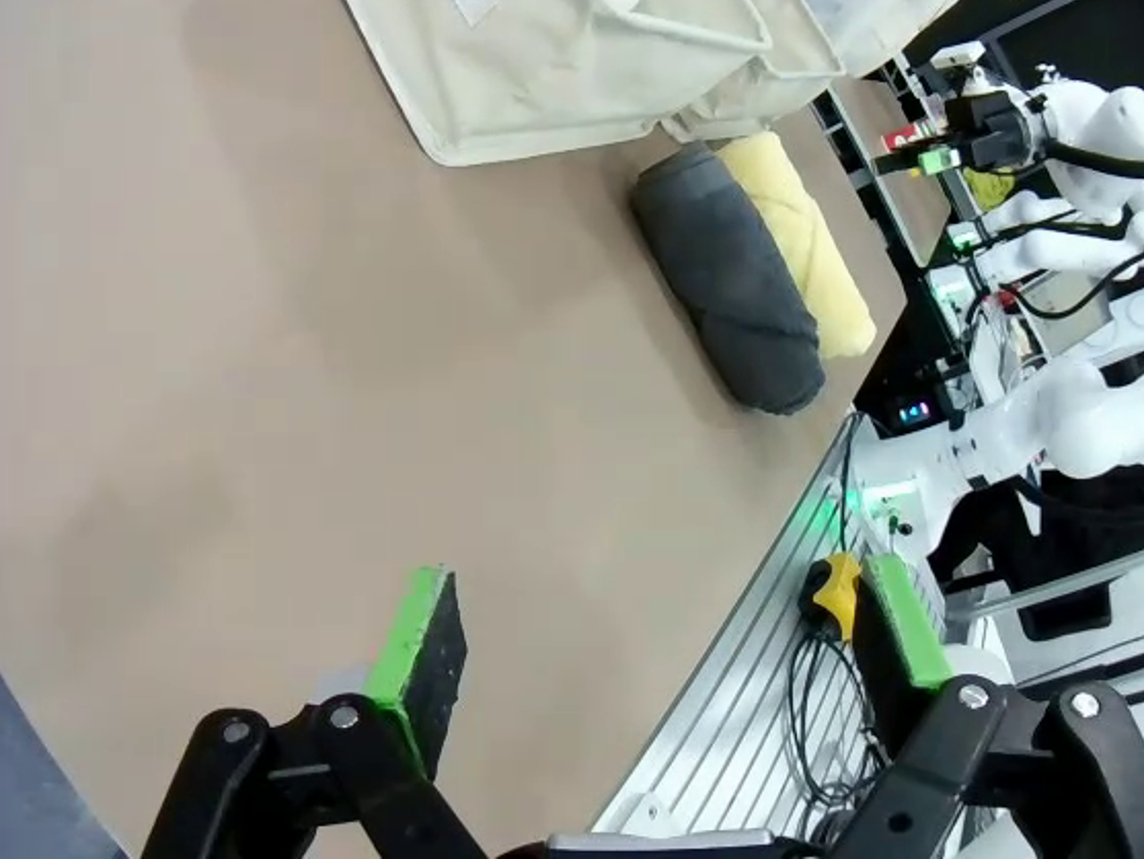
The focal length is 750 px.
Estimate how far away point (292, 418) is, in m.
0.276
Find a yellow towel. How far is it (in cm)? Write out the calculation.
Pixel: (760, 165)
Endpoints: (745, 137), (858, 354)
Apparent size = √((858 − 745)² + (354 − 137)²) = 245 px
Real size ≈ 22.3 cm
Distance = focal length × real size ÷ apparent size = 750 × 22.3 ÷ 245 = 68.3 cm
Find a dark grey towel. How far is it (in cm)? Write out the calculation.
Pixel: (715, 251)
Endpoints: (666, 161), (801, 408)
Apparent size = √((801 − 666)² + (408 − 161)²) = 281 px
Real size ≈ 20.4 cm
Distance = focal length × real size ÷ apparent size = 750 × 20.4 ÷ 281 = 54.4 cm
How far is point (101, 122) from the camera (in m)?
0.236
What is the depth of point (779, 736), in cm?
69.5
